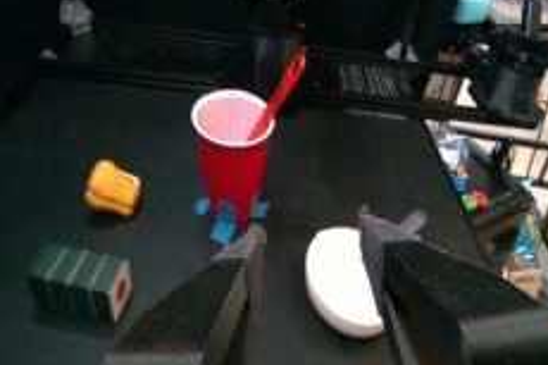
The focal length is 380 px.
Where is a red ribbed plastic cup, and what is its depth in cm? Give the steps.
Position in the image: (234, 168)
Endpoints: (202, 162), (267, 149)
Apparent size = √((267 − 202)² + (162 − 149)²) = 66 px
True size ≈ 7.3 cm
Depth = focal length × true size ÷ apparent size = 380 × 7.3 ÷ 66 = 42.0 cm
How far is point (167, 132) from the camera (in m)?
0.567
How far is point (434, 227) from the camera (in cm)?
50.4
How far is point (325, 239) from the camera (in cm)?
42.5
